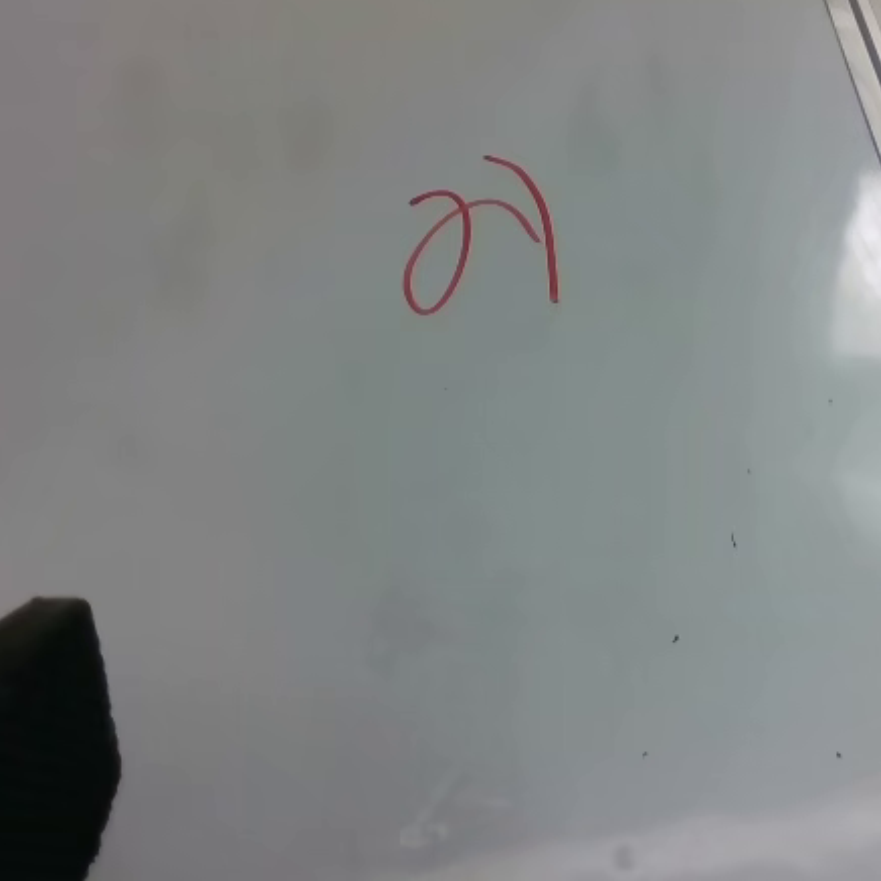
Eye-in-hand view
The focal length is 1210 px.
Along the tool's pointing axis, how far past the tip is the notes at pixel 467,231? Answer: 35 centimetres
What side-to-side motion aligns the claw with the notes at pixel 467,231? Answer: Left: 5 centimetres
